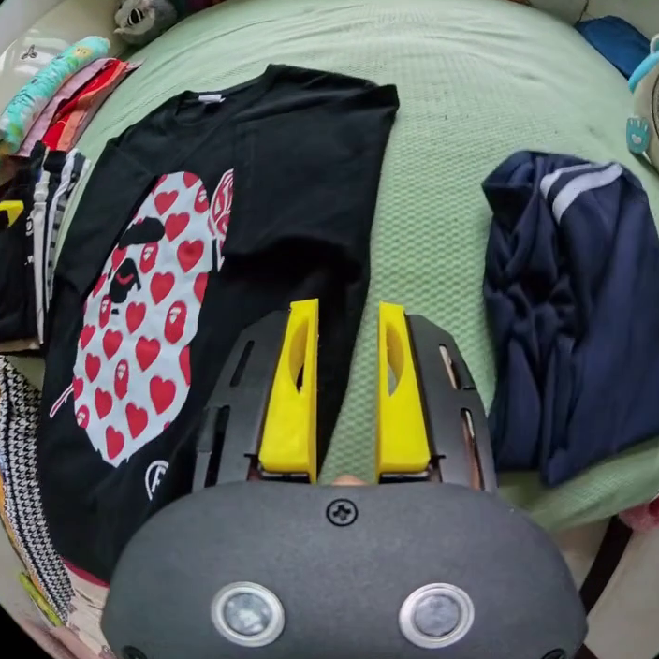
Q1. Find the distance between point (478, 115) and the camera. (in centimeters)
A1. 20.5

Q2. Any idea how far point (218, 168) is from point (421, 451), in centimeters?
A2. 32.8

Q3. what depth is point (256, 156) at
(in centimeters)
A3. 24.2

